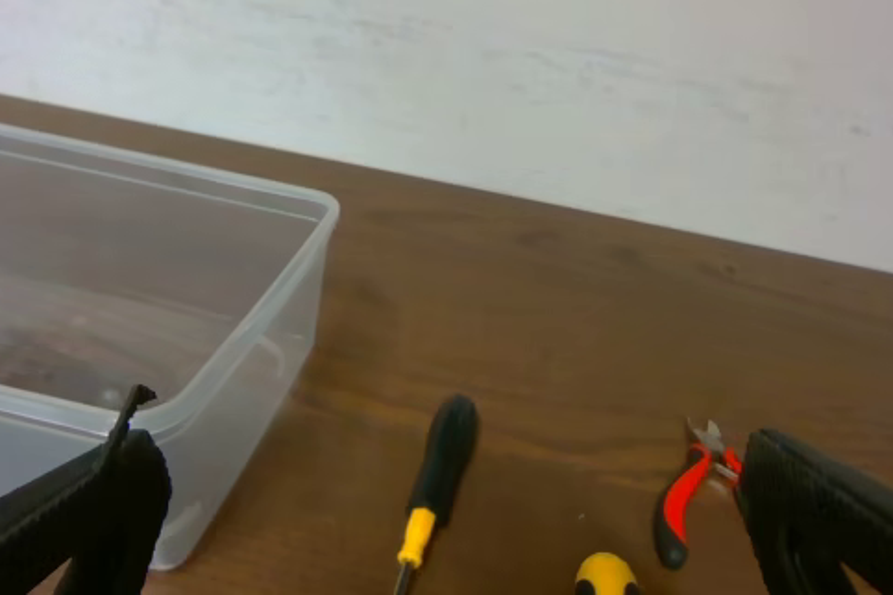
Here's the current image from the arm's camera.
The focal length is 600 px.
So, the box at column 85, row 270 or the pliers at column 709, row 457, which would you say is farther from the gripper's fingertips? box
From the viewpoint of the camera, is the screwdriver at column 455, row 422 to the right or left of the pliers at column 709, row 457? left
Tell me if the screwdriver at column 455, row 422 is up or down from the box at column 85, row 270 in this photo. down
